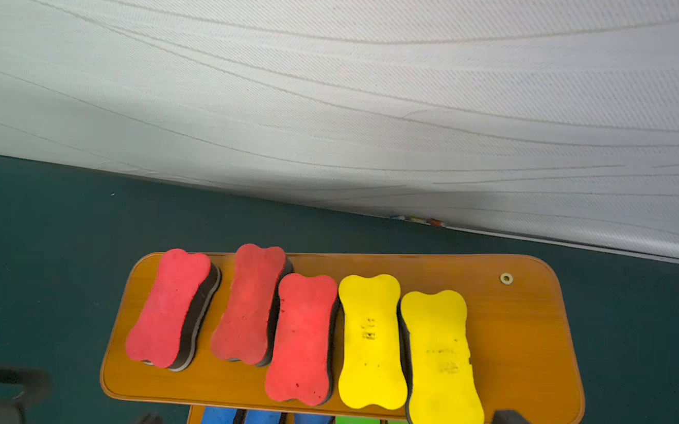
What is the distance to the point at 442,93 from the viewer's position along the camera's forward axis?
0.995 ft

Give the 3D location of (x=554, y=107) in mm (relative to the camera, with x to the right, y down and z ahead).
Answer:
(165, -74, 291)

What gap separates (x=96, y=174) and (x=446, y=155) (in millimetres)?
496

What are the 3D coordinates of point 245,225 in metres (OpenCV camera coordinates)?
(-0.122, 0.017, 0.441)

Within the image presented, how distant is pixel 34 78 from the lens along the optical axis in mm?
374

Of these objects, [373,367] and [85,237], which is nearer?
[373,367]

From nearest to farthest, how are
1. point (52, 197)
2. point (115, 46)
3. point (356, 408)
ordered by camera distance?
1. point (356, 408)
2. point (115, 46)
3. point (52, 197)

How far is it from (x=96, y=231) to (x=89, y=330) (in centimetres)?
13.3

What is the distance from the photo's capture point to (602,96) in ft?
0.905

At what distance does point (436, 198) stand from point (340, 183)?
111 mm

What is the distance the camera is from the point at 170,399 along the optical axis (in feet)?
0.680

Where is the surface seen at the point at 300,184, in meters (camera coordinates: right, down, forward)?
(-0.050, -0.030, 0.436)

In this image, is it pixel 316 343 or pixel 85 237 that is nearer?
pixel 316 343

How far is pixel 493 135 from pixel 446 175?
0.204ft

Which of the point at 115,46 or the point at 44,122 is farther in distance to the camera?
the point at 44,122

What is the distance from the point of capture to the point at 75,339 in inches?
14.72

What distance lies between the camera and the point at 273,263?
0.222 metres

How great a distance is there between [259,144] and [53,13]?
0.694 feet

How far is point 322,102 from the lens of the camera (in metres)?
0.337

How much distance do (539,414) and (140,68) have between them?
1.345 feet

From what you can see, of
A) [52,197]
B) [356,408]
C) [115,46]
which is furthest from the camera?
[52,197]

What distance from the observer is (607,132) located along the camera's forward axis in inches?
11.68

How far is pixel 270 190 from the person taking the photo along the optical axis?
0.454 meters
